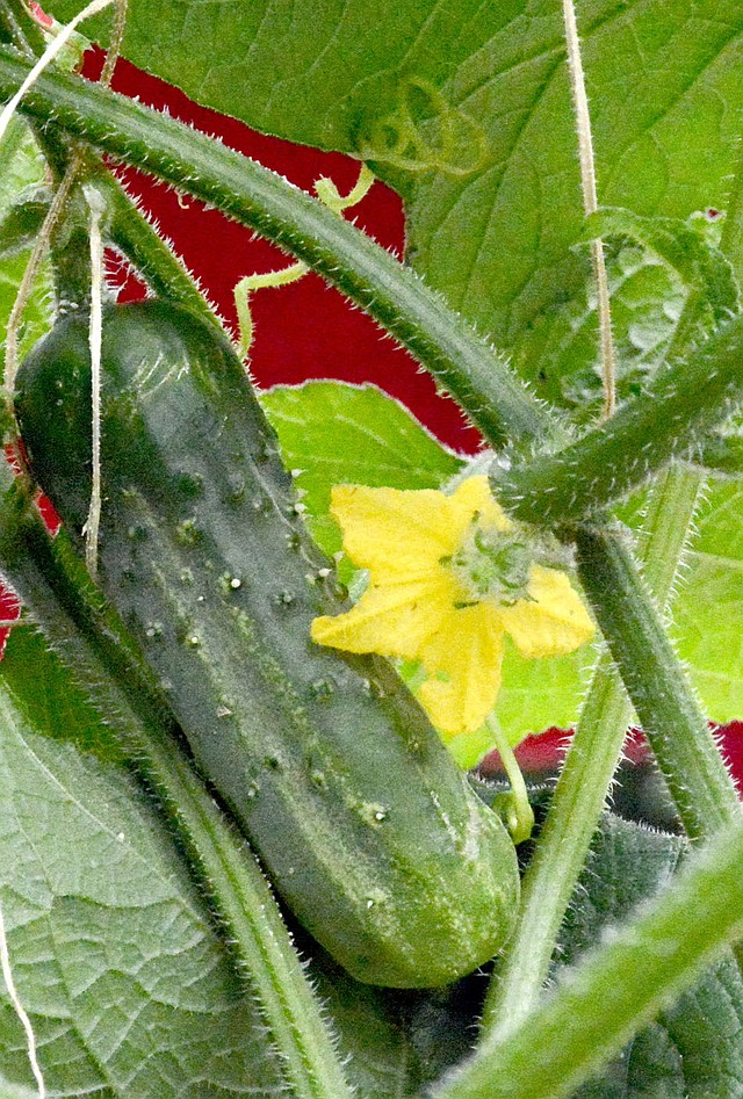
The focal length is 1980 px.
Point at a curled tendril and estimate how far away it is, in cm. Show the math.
Pixel: (298, 266)
Edges: (238, 349), (363, 164)
Apparent span = √((363 - 238)² + (349 - 164)²) = 223 px
True span ≈ 4.5 cm
Depth = focal length · true span / apparent span = 1980 · 4.5 / 223 = 40.0 cm
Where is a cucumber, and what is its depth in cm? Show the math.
Pixel: (258, 653)
Edges: (72, 319), (453, 978)
Apparent span = √((453 - 72)² + (978 - 319)²) = 761 px
True span ≈ 13.3 cm
Depth = focal length · true span / apparent span = 1980 · 13.3 / 761 = 34.6 cm
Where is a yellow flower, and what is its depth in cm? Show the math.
Pixel: (449, 594)
Edges: (333, 494), (556, 655)
Apparent span = √((556 - 333)² + (655 - 494)²) = 275 px
True span ≈ 4.8 cm
Depth = focal length · true span / apparent span = 1980 · 4.8 / 275 = 34.6 cm
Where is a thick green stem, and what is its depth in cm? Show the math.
Pixel: (585, 776)
Edges: (502, 1022), (683, 465)
Apparent span = √((683 - 502)² + (1022 - 465)²) = 586 px
True span ≈ 11.2 cm
Depth = focal length · true span / apparent span = 1980 · 11.2 / 586 = 37.8 cm
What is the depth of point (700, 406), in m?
0.30
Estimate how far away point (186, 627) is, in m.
0.34
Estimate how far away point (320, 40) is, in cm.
38.5
